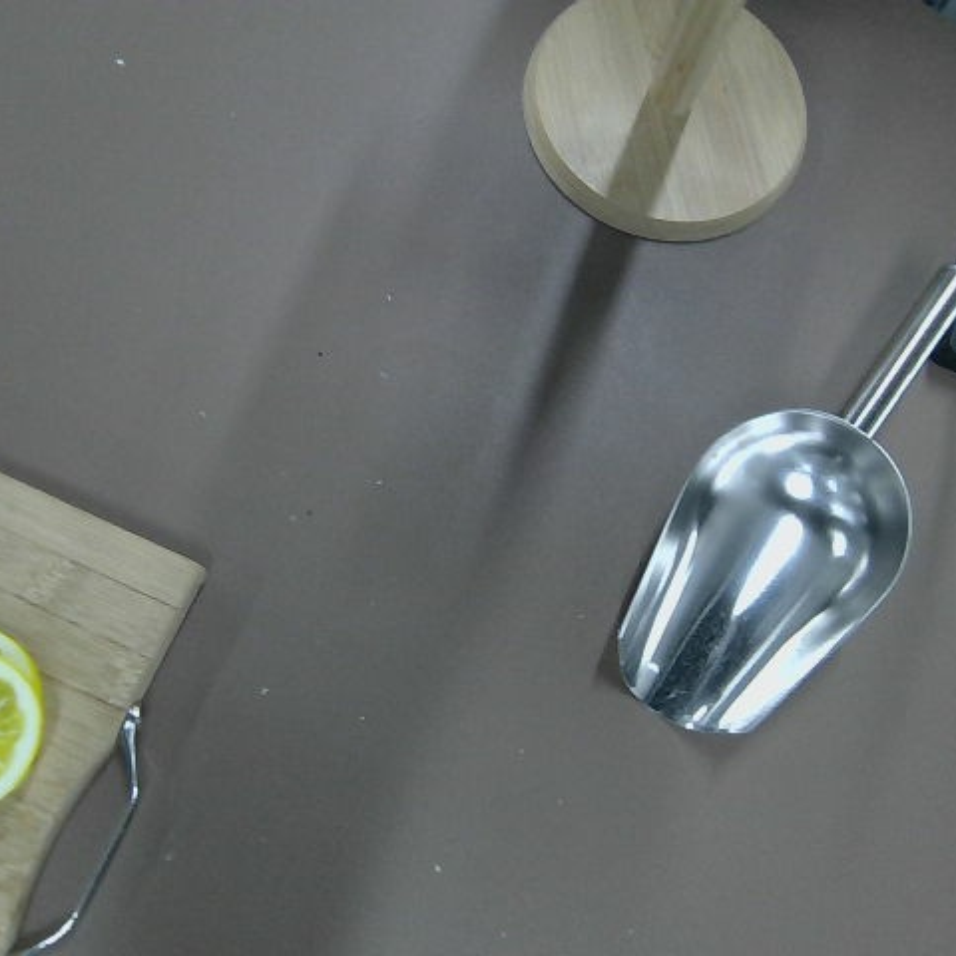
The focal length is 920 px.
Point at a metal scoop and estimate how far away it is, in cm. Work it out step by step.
Position in the image: (771, 578)
Endpoints: (743, 424), (897, 578)
Apparent size = √((897 - 743)² + (578 - 424)²) = 218 px
True size ≈ 9.2 cm
Distance = focal length · true size / apparent size = 920 · 9.2 / 218 = 38.8 cm
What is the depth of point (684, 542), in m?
0.401
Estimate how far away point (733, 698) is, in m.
0.395
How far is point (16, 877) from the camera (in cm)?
34.9
